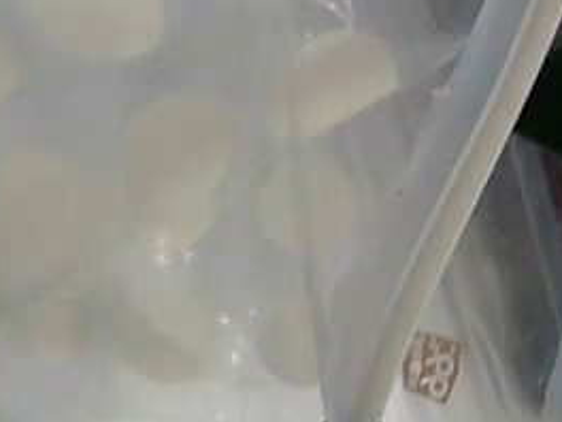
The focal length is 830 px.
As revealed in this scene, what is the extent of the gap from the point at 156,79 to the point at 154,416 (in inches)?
5.19

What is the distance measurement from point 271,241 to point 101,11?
10.8cm

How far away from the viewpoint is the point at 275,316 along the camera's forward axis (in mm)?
338

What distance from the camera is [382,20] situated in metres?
0.351

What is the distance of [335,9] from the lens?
1.153 feet

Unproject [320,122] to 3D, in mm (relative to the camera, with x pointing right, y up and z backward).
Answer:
(17, 36, -346)

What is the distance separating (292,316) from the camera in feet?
1.111

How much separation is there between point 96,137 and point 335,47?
10.3cm

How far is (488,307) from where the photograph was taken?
355 millimetres

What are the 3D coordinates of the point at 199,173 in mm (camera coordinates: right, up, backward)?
(-32, 14, -337)

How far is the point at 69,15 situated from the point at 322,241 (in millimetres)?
128

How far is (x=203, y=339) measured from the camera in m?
0.332

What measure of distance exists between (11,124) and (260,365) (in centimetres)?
13.1

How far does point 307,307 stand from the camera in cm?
33.9

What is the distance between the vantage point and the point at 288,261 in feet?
1.118

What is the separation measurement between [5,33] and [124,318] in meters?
0.113

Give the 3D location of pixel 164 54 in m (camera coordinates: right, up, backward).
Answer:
(-0.044, 0.060, -0.337)

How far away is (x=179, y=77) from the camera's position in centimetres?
33.8
